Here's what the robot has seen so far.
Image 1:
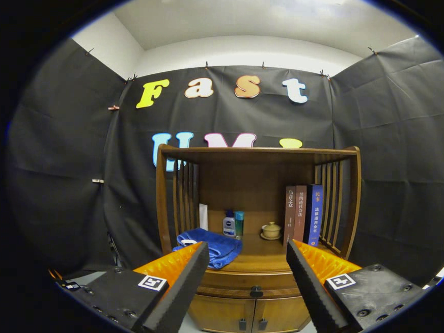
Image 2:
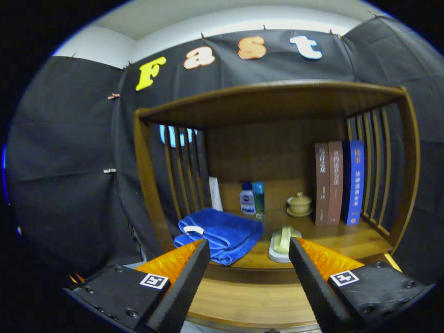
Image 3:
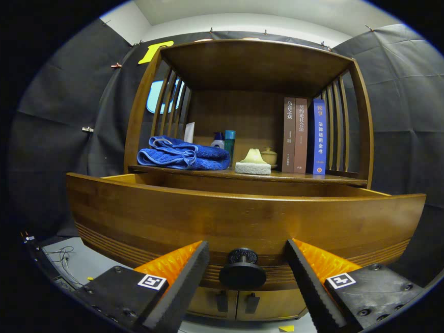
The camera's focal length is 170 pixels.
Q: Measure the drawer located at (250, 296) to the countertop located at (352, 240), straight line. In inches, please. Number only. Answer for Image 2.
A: 11.3
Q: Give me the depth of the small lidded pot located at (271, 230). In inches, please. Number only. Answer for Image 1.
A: 23.2
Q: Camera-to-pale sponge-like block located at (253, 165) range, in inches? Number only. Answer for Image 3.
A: 12.1
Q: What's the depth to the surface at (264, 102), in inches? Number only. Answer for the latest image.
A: 24.4
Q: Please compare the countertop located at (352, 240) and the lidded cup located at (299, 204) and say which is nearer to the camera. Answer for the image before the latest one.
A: countertop
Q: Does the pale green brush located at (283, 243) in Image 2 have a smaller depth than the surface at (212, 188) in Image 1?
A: Yes.
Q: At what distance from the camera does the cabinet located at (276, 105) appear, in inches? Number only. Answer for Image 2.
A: 12.8
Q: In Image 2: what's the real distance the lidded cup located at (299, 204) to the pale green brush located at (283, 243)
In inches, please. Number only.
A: 8.4
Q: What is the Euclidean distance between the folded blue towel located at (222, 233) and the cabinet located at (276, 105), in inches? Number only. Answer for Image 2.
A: 13.4
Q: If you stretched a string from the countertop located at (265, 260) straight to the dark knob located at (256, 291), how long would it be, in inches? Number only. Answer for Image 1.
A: 4.8
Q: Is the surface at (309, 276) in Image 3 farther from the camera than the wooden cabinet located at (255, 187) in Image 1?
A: No.
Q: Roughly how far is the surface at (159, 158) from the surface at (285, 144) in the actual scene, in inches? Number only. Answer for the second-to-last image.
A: 31.4
